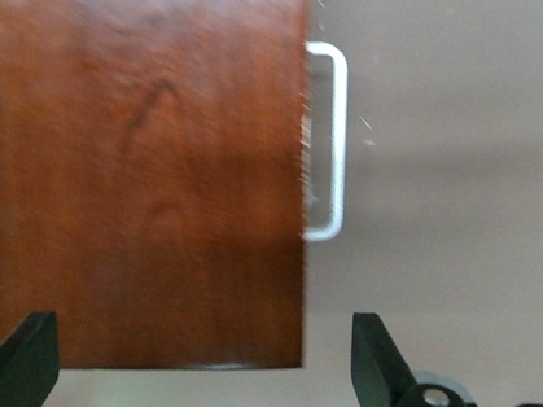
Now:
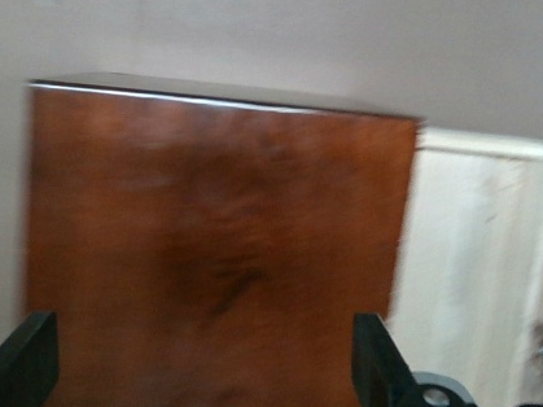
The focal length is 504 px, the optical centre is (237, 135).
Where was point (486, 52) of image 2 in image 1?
out of view
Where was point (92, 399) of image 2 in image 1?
[34, 222]
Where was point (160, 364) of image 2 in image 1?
[89, 183]
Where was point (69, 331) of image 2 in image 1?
[2, 157]
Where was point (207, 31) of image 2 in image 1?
out of view
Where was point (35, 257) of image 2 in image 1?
out of view
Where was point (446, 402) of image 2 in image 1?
on the gripper
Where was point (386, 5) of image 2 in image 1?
out of view
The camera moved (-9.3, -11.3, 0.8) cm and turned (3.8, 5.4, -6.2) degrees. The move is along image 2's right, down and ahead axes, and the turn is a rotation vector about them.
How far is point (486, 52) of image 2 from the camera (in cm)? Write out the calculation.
Same point in image 1: out of view, so can't triangulate
Estimated depth ≈ 54.1 cm
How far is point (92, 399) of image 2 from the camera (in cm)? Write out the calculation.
Same point in image 1: (34, 222)
Lens distortion: small
With the camera's turn undone = (34, 222) rotated by (-3.8, -5.4, 6.2) degrees = (-37, 235)
Disparity in y = 235 − 399 = -164 px
Pixels from centre = 235 − 135 = 100 px
Depth = (focal length × move down − pixels from centre × move ahead) / disparity = (504 × (-11.3) − 100 × 0.8) / (-164) = (-5695.2 − 80) / (-164) = -5775.2 / (-164) = 35.2 cm
